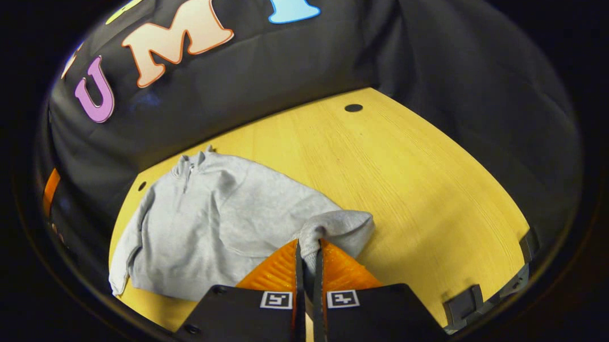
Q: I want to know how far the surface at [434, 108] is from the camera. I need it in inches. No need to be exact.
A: 22 in
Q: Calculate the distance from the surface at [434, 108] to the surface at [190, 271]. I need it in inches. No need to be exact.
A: 38 in
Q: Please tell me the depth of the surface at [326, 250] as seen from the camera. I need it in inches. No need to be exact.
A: 5 in
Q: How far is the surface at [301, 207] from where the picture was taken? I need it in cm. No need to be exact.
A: 29 cm
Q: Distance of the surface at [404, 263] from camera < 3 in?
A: no
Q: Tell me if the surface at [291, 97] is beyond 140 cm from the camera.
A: no
